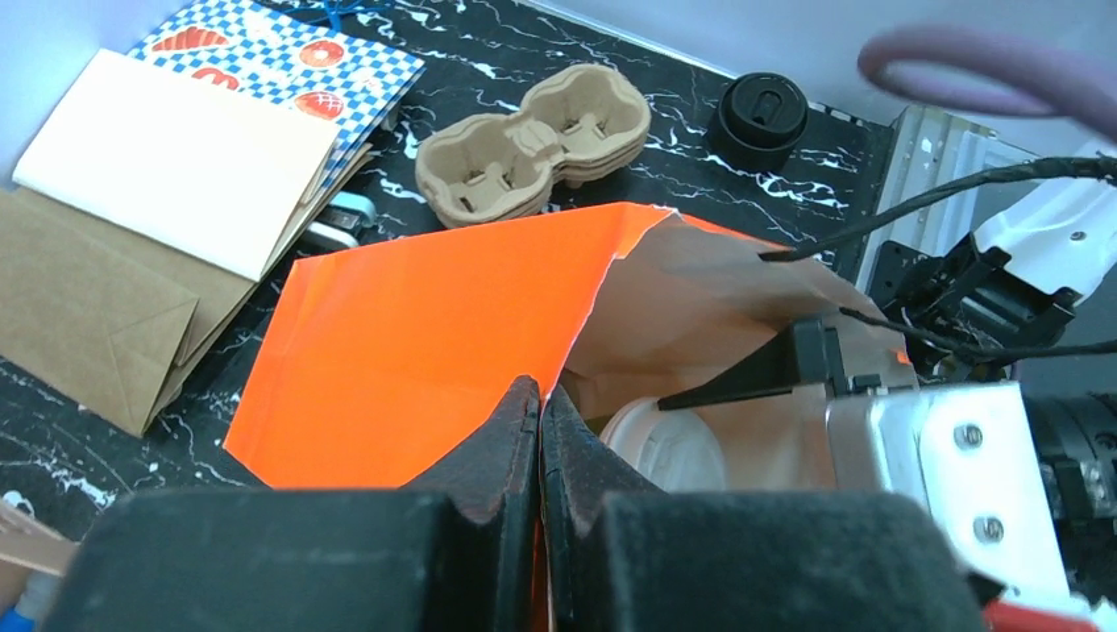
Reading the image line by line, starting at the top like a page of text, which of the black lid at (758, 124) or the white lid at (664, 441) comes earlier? the black lid
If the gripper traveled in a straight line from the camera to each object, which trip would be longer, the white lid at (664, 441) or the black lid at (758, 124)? the black lid
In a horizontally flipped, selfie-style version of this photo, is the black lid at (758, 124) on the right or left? left
